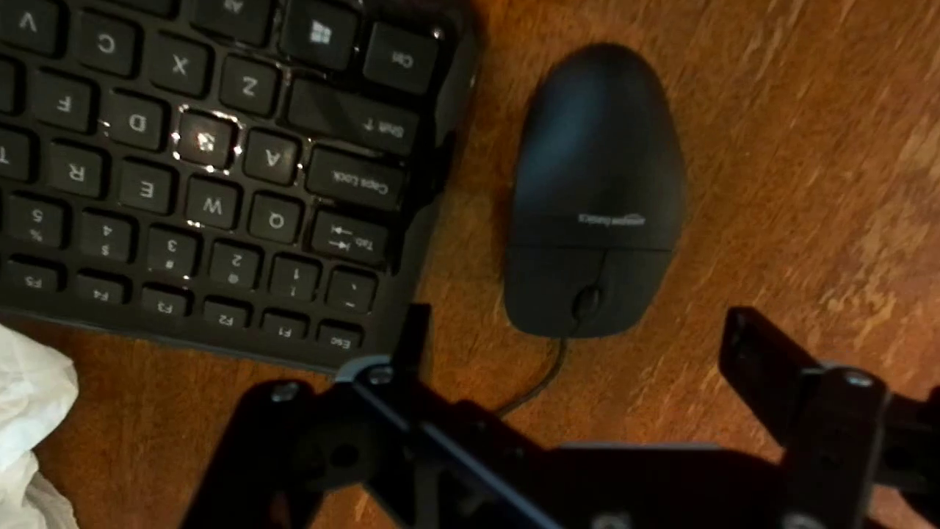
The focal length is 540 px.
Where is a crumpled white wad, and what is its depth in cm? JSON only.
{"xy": [29, 397], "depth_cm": 19.1}
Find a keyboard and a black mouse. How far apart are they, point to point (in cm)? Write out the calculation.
Keyboard: pixel (205, 183), depth ≈ 16.3 cm
Black mouse: pixel (594, 183), depth ≈ 16.8 cm
Offset in the image plane ≈ 11.9 cm
Depth offset = 16.8 − 16.3 = 0.5 cm
Straight-line distance = √(offset in the image plane² + depth offset²) = √(11.9² + 0.5²) = 11.9 cm
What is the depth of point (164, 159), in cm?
16.1
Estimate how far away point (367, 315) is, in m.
0.19
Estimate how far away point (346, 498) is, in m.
0.26
